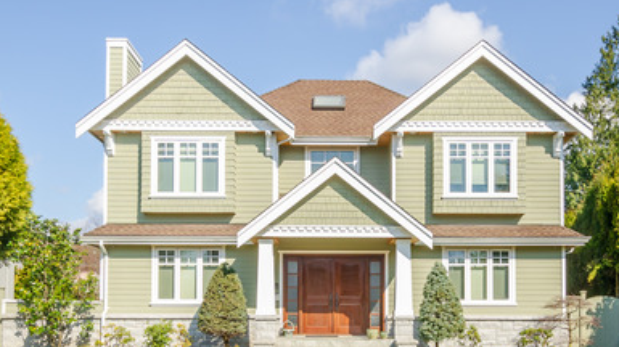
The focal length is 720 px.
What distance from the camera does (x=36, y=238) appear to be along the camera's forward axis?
65.7 ft

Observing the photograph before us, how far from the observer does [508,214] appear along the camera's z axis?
69.4ft

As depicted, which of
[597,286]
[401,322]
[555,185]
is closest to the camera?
[401,322]

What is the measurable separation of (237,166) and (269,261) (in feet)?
12.6

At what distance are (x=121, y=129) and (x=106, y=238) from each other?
11.3ft

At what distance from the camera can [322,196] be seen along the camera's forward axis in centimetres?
1892

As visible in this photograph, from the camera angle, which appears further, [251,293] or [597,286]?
[597,286]

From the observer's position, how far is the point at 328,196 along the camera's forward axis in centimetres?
1891

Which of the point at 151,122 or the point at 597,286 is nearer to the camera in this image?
the point at 151,122

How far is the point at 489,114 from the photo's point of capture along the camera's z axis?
2173 centimetres

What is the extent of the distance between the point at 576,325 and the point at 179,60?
1412 cm

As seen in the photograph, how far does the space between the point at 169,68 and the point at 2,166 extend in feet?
18.1

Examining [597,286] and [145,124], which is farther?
[597,286]

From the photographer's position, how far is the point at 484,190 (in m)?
21.4

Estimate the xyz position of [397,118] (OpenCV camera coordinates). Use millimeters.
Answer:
(2633, -1626, 21305)

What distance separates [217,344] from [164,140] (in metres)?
6.29

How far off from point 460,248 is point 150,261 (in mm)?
9135

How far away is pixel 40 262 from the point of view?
19457 mm

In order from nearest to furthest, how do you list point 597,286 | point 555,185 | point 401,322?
point 401,322 → point 555,185 → point 597,286

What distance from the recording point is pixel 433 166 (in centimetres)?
2152

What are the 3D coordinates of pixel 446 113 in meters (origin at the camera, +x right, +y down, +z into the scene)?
(4.15, -1.81, 21.71)

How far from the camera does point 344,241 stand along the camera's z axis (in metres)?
20.9

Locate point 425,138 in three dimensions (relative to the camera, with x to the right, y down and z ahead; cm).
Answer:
(355, -104, 2188)
